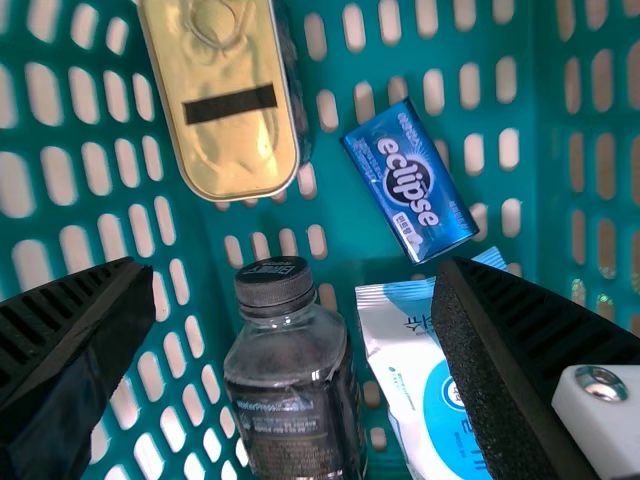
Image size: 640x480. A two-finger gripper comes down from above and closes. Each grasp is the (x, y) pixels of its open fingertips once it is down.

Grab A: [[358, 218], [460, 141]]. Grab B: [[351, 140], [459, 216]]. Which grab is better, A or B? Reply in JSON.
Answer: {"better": "A", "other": "too_narrow"}

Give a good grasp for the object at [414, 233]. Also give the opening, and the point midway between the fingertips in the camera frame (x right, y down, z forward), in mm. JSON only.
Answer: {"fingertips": [[357, 208], [460, 151]], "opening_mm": 61, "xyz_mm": [47, -28, 208]}

